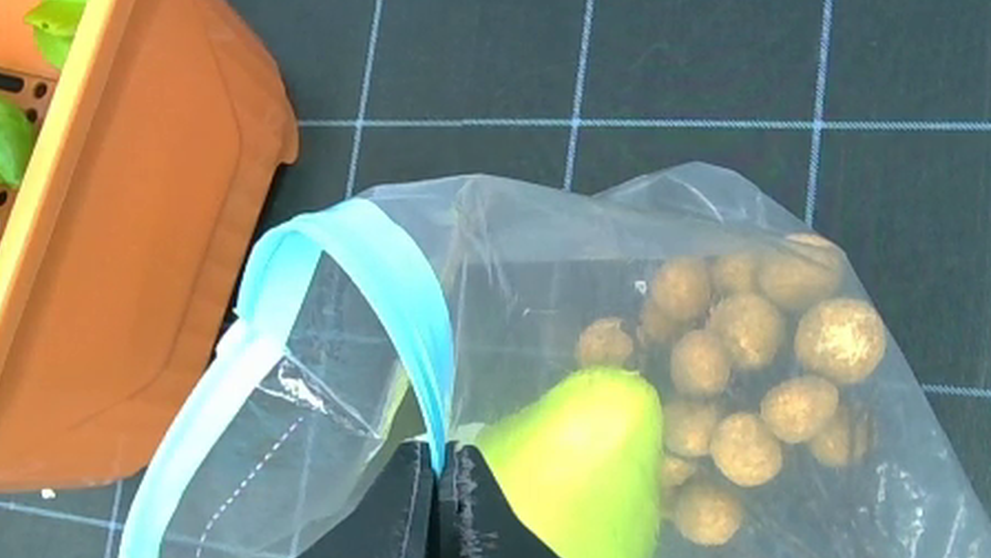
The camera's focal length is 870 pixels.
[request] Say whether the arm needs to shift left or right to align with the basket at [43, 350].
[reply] left
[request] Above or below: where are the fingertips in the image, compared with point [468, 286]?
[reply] below
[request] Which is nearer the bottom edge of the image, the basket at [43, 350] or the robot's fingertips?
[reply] the robot's fingertips
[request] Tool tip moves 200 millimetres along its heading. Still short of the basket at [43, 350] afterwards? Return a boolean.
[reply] false
